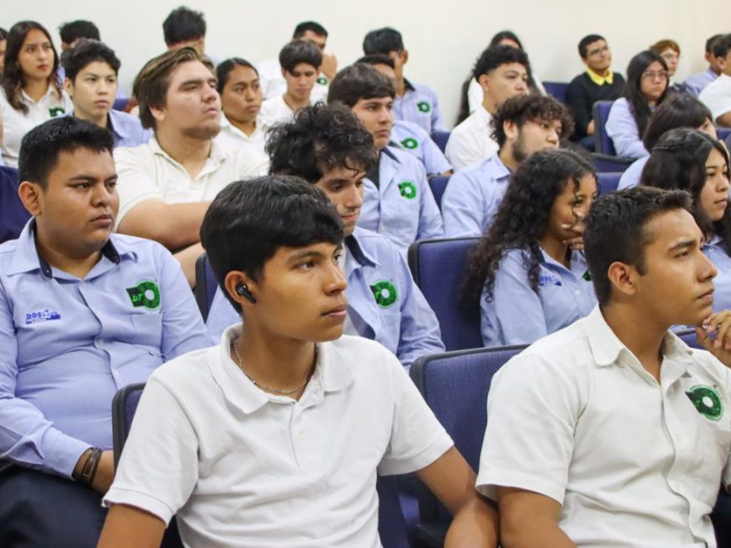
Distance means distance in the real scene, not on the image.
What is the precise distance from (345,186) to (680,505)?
1.04 meters

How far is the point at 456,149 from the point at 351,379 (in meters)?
3.32

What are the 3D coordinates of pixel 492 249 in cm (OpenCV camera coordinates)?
(31, -6, 249)

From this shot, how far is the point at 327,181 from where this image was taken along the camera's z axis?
230 centimetres

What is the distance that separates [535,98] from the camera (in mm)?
3598

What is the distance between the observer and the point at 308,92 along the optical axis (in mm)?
5142

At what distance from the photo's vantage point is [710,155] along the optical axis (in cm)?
283

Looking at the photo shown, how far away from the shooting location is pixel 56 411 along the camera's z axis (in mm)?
1932

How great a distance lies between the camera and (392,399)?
155 cm

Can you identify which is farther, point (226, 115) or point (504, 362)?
point (226, 115)

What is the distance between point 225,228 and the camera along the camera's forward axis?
1.53 m

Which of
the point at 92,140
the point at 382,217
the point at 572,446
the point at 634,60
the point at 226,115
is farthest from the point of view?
the point at 634,60

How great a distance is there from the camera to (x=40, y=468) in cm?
182

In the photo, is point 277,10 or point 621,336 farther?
point 277,10

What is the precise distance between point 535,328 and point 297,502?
110cm

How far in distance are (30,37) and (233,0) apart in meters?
1.87

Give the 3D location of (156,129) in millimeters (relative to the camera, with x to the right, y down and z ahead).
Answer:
(-661, -458, 3202)

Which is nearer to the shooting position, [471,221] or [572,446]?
[572,446]

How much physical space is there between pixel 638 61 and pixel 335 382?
4.75m

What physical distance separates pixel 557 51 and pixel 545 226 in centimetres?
530

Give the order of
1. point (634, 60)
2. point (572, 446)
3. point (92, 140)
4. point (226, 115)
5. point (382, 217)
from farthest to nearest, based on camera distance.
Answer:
1. point (634, 60)
2. point (226, 115)
3. point (382, 217)
4. point (92, 140)
5. point (572, 446)

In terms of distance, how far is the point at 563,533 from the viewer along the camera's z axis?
1.51m

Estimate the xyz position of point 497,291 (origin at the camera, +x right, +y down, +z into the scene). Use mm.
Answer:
(314, 43, 2440)
